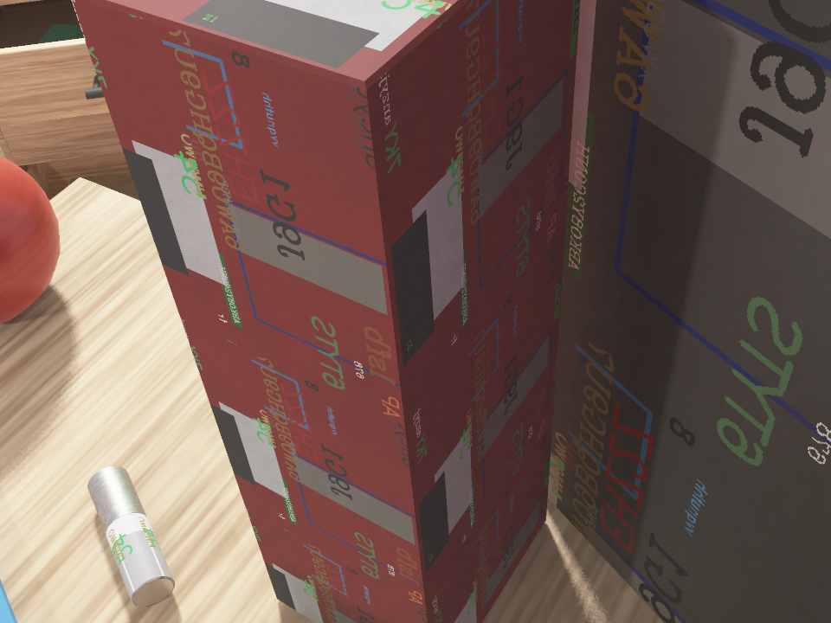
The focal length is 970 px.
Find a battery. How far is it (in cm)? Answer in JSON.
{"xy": [131, 536], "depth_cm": 31.5}
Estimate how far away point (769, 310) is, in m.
0.192
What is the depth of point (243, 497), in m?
0.268
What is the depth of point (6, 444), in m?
0.363
